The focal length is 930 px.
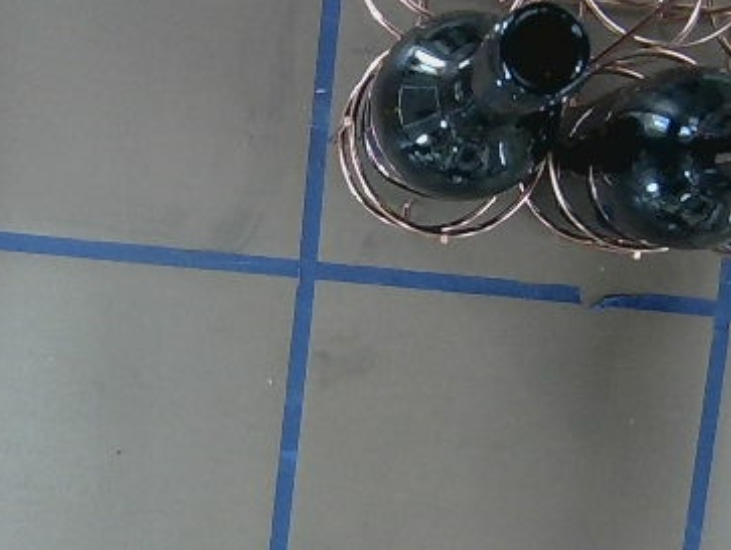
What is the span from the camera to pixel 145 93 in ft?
1.617

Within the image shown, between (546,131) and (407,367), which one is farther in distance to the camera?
(407,367)

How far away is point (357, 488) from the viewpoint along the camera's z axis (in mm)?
521

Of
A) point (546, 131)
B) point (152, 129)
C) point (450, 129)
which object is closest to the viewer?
point (450, 129)

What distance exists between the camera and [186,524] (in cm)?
51.5

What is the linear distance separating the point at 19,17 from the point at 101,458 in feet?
0.784

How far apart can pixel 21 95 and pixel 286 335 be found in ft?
0.620

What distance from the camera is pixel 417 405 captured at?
0.520 m

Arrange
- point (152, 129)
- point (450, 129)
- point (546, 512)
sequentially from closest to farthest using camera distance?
1. point (450, 129)
2. point (152, 129)
3. point (546, 512)

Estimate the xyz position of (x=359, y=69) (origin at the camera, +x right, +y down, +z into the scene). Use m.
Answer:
(-0.003, -0.111, 0.501)

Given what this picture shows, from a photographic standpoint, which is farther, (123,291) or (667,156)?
(123,291)

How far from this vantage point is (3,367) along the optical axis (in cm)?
50.0

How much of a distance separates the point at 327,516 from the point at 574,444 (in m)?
0.146

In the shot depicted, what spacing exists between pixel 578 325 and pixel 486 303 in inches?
2.14

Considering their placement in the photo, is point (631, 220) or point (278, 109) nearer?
point (631, 220)

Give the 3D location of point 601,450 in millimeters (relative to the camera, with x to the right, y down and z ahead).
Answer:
(134, 100, 530)

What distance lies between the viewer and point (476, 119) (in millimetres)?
326

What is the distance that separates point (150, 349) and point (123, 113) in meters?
0.127

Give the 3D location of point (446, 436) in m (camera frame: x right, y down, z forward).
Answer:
(0.045, 0.091, 0.522)

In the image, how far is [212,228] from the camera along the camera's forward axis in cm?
50.2

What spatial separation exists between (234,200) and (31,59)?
0.421 feet

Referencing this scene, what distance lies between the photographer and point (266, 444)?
1.689ft

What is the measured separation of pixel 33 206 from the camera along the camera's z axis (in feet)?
1.619
